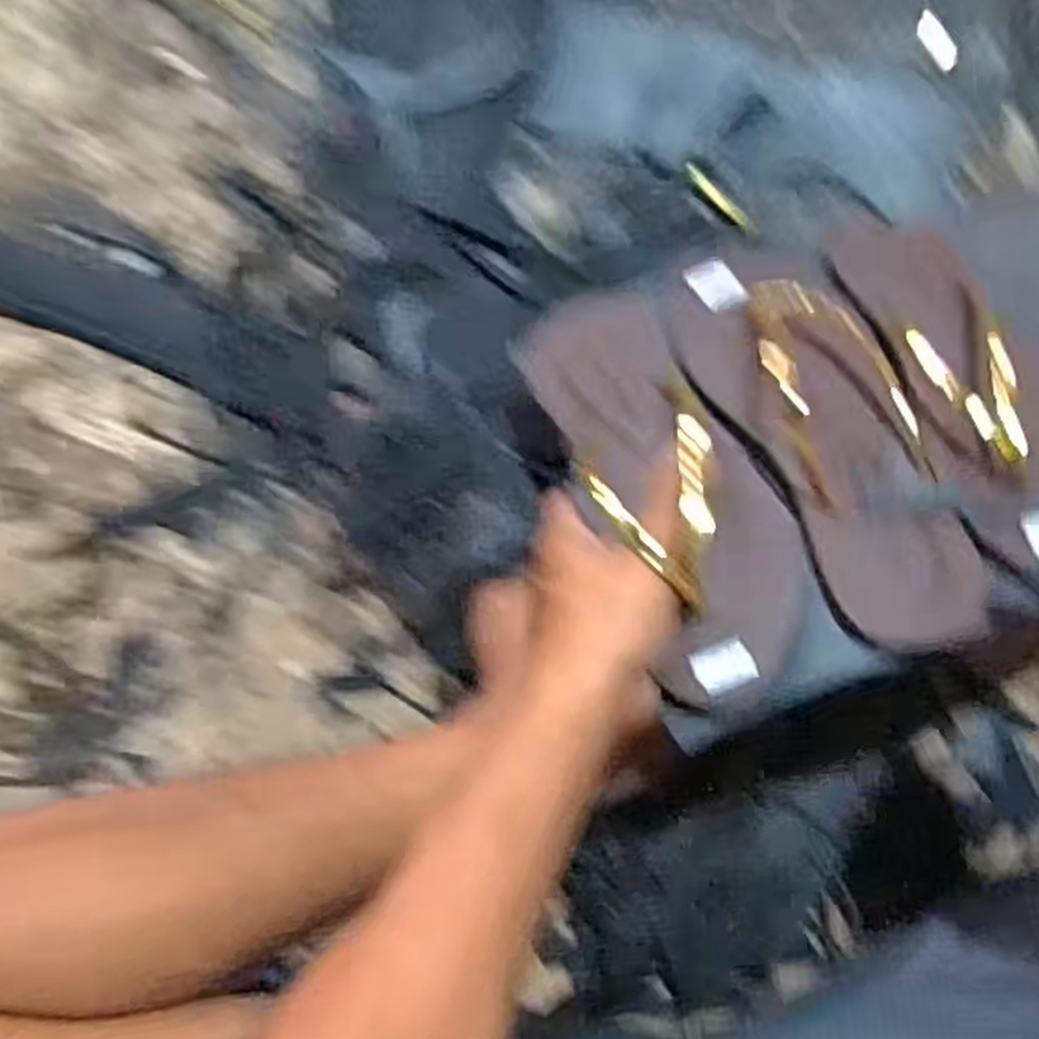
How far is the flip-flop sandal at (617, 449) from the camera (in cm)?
44.9
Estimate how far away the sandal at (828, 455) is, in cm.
44.8
